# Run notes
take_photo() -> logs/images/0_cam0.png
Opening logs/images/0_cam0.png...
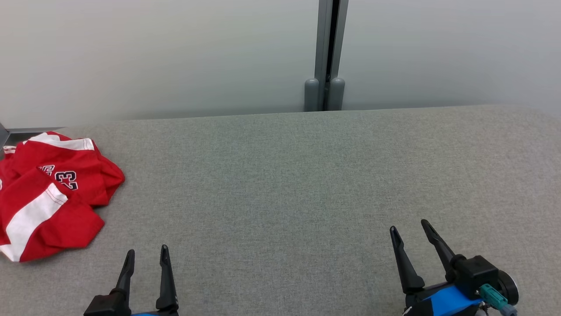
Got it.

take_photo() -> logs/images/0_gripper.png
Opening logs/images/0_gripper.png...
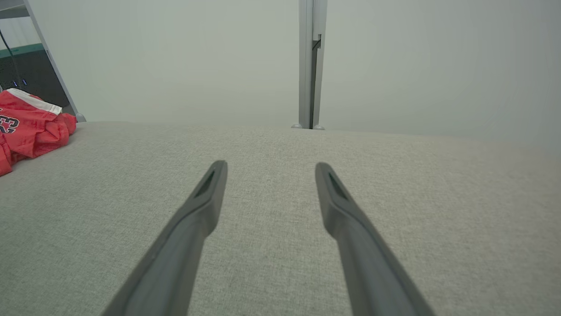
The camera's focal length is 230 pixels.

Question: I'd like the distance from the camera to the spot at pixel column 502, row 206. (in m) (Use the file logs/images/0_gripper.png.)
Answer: ~0.236 metres

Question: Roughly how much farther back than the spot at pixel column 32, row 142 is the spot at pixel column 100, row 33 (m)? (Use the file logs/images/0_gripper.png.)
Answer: ~0.372 metres

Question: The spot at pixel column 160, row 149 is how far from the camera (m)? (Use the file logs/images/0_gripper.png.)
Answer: ~0.367 metres

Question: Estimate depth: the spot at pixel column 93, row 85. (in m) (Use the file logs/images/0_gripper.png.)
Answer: ~0.851 metres

